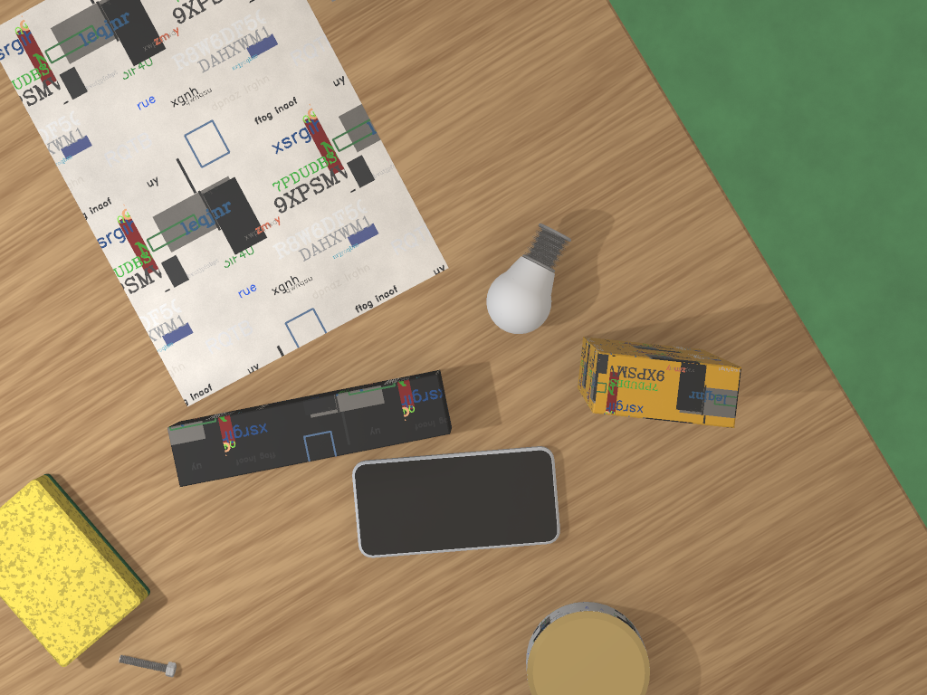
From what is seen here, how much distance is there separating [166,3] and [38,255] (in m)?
0.199

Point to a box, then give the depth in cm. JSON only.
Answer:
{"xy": [310, 428], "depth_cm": 97.0}

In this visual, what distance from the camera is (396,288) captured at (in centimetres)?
100.1

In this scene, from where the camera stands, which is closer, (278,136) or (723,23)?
(278,136)

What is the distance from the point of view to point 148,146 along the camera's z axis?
99.9 centimetres

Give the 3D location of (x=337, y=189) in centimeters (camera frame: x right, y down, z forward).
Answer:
(-8.8, -11.1, 99.8)

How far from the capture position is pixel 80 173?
3.287 feet

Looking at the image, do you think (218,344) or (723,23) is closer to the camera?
(218,344)

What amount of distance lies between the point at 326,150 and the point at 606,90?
0.200 meters

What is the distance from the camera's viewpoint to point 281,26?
0.992m

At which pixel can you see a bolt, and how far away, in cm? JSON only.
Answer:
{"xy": [149, 665], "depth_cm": 101.6}

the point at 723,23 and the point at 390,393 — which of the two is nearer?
the point at 390,393

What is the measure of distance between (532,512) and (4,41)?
19.53 inches

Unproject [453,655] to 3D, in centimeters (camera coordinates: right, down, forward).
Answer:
(-0.7, 22.0, 101.7)

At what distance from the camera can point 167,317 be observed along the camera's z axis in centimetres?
100.7

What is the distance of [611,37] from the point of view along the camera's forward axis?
0.987 metres

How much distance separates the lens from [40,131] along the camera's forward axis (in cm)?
100.1

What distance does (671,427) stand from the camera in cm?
100.3

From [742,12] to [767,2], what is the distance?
0.097ft
